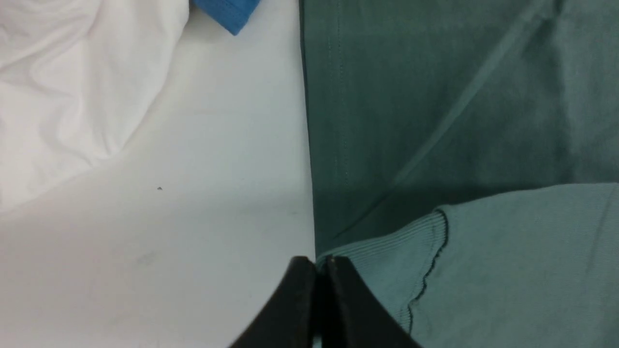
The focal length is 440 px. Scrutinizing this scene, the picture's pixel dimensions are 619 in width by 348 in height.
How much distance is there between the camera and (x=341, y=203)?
10.30 inches

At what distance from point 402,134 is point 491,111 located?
0.161 ft

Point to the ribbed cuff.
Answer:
[387, 270]

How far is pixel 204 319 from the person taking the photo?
0.283 metres

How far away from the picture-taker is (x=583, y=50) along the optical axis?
22.9 centimetres

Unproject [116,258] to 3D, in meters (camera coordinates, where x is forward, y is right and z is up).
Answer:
(0.299, -0.133, -0.054)

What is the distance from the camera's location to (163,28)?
258mm

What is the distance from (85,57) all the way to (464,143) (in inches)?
8.97

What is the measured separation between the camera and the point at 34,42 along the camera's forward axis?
25.1 centimetres

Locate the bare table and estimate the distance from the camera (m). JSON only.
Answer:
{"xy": [194, 194], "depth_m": 0.286}

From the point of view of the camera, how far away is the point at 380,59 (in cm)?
25.5

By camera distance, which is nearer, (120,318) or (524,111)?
(524,111)

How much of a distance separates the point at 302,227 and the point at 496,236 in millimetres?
111

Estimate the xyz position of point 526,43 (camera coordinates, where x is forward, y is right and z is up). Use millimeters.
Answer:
(236, 115, 73)

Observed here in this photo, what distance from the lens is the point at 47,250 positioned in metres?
0.314

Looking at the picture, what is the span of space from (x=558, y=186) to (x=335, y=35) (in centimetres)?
15.1

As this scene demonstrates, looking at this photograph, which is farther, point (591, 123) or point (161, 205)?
point (161, 205)

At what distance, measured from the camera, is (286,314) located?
8.5 centimetres
